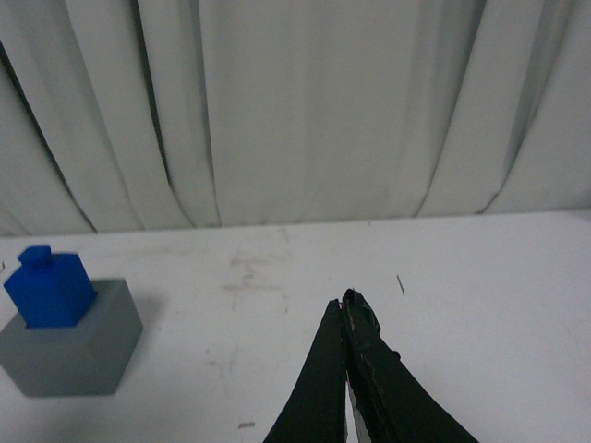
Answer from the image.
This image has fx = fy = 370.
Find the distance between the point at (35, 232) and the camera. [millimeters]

The depth is 623 millimeters.

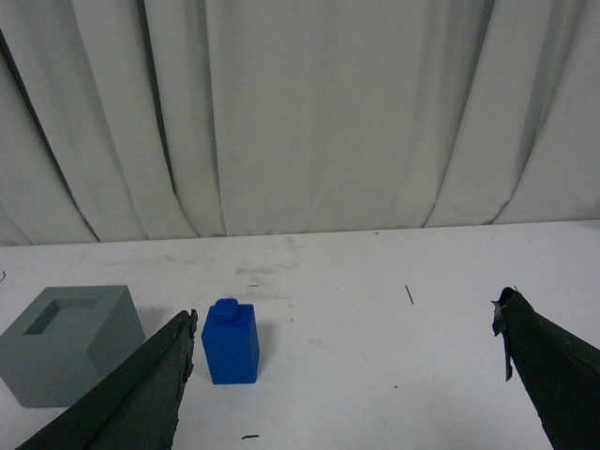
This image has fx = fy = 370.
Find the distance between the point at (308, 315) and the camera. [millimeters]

The depth is 466 millimeters.

